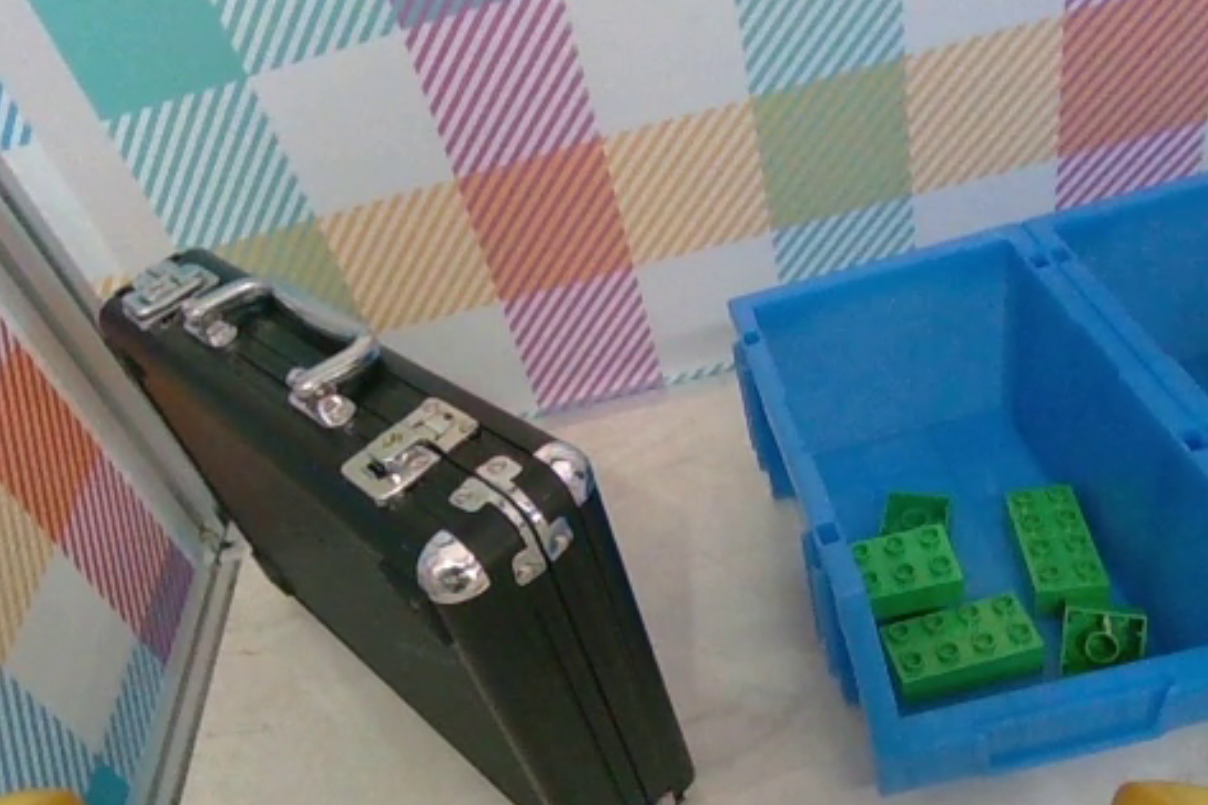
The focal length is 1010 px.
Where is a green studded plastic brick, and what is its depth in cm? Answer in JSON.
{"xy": [1051, 531], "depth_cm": 47.3}
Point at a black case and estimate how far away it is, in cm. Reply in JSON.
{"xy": [439, 531], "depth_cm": 29.3}
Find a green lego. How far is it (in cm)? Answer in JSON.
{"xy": [1097, 638], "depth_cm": 43.3}
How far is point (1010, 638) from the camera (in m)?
0.436
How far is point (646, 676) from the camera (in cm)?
37.2
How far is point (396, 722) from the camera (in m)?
0.516
